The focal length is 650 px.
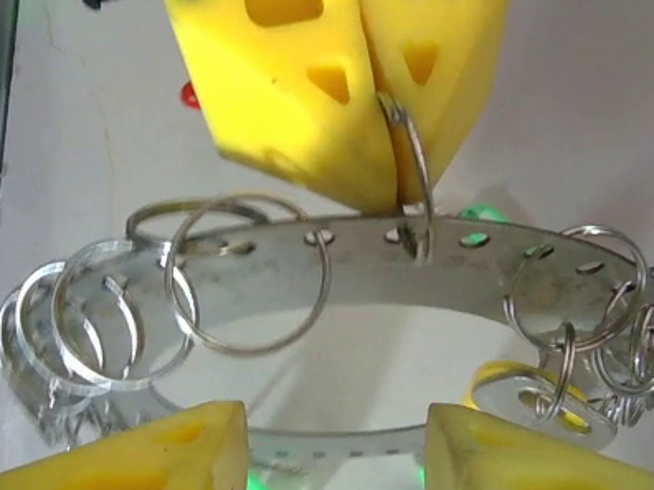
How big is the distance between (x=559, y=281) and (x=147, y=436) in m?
0.065

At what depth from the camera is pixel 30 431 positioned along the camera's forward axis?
267mm

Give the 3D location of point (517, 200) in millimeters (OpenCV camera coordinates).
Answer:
(102, -24, 347)

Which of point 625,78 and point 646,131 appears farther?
point 625,78

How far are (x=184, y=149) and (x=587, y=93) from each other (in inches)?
9.71

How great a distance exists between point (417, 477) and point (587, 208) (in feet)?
0.566

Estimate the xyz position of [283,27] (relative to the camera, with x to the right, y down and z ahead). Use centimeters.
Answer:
(-0.6, -2.8, 8.3)

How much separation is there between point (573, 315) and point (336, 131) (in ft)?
0.182

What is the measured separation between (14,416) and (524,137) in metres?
0.295

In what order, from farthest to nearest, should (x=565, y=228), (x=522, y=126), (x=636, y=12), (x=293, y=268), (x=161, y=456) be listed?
(x=636, y=12)
(x=522, y=126)
(x=565, y=228)
(x=293, y=268)
(x=161, y=456)

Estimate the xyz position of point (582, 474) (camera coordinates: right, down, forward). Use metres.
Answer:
(0.028, 0.025, 0.072)

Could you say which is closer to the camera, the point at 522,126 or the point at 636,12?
the point at 522,126

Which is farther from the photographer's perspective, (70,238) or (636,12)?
(636,12)

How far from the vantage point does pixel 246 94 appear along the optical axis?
0.280 ft

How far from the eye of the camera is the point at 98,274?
0.105 meters

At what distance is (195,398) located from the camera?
0.914 ft

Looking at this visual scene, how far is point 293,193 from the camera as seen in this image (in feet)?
1.114

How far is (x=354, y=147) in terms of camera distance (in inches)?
3.25

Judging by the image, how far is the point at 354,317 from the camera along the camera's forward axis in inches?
11.96

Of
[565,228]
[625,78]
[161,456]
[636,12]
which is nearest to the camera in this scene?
[161,456]

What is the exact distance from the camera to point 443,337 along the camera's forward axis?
30.1cm

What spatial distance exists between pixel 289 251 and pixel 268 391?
0.645 ft

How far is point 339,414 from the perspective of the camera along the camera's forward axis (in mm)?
279
